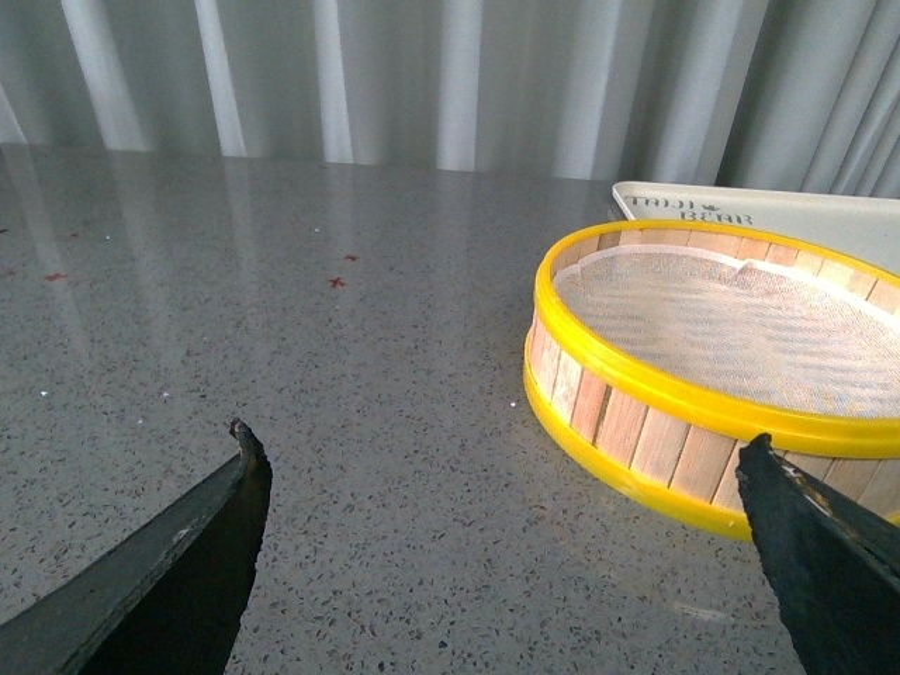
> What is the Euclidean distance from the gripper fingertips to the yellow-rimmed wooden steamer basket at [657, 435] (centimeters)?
15.5
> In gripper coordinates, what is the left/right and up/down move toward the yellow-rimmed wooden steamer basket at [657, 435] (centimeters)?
right: 7.8; down: 8.0
